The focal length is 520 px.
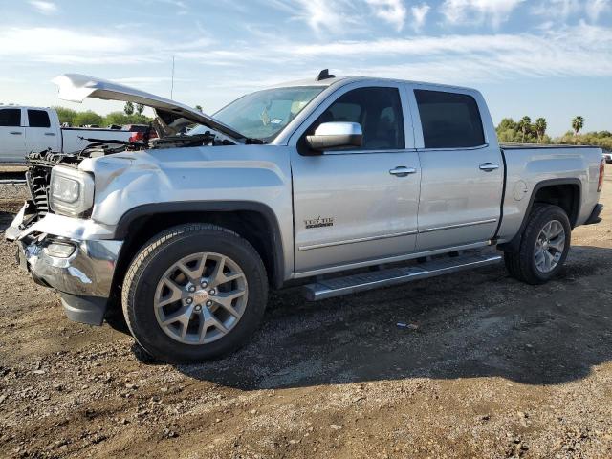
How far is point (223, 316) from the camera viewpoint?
3580 millimetres

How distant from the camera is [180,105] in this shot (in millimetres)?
3543

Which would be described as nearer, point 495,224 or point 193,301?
point 193,301

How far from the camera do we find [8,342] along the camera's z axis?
3742 mm

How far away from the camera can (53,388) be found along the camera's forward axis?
3160 mm

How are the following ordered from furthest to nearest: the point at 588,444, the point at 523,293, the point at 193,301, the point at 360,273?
1. the point at 523,293
2. the point at 360,273
3. the point at 193,301
4. the point at 588,444

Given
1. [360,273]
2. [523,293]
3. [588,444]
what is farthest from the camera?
[523,293]

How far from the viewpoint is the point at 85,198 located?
3197 mm

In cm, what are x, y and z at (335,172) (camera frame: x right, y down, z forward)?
(22, -43, 390)

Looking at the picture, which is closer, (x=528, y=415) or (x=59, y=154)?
(x=528, y=415)

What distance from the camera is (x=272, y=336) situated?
4.04 metres

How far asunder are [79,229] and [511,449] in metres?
2.77

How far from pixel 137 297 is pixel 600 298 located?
453cm

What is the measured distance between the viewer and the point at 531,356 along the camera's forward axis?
385 centimetres

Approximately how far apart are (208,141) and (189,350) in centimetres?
150

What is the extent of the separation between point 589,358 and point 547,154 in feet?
8.02

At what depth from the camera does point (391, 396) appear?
10.5 ft

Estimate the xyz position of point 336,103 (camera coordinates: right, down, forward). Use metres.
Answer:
(0.24, -1.00, 4.13)

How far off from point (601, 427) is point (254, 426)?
1945 millimetres

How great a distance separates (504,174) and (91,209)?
3.79 meters

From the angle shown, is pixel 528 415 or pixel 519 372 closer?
pixel 528 415

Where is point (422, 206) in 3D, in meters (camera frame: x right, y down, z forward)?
(1.00, -0.20, 4.46)

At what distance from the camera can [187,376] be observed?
3.38 m
